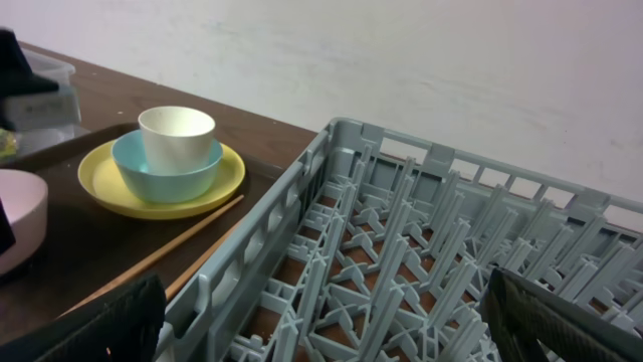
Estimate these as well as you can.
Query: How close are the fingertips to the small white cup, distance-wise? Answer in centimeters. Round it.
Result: From the fingertips, the distance to the small white cup comes to 33 centimeters.
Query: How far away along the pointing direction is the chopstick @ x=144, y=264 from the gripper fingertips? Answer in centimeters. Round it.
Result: The remaining forward travel before the fingers are even with the chopstick @ x=144, y=264 is 16 centimeters.
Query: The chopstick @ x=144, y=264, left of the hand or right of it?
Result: Relative to my fingers, the chopstick @ x=144, y=264 is on my left.
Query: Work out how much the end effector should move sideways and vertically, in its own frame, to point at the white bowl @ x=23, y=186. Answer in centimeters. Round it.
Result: To line the gripper up with the white bowl @ x=23, y=186 in its own frame, it should move 26 centimeters to the left and 5 centimeters down.
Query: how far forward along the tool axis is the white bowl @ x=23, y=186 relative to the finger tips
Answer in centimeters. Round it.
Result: Along where the gripper points, the separation between its tips and the white bowl @ x=23, y=186 is 19 centimeters.
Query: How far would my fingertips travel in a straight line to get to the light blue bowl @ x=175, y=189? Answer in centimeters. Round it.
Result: Right now, the light blue bowl @ x=175, y=189 is 30 centimeters from the gripper tips.
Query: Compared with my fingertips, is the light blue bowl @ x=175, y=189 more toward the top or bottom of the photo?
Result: The light blue bowl @ x=175, y=189 is nearer the top of the photo than the fingertips.
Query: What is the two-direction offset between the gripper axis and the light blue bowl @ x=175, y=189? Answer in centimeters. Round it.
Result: In the gripper's own frame, pointing the fingers straight at the light blue bowl @ x=175, y=189 calls for a shift of 16 centimeters to the left and 8 centimeters down.
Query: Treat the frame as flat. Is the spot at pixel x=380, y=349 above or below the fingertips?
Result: In the frame, the spot at pixel x=380, y=349 is below the fingertips.
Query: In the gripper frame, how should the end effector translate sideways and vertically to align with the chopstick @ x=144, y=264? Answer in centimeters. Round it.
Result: The sideways and vertical offset from the gripper's axis to the chopstick @ x=144, y=264 is 16 centimeters to the left and 12 centimeters down.
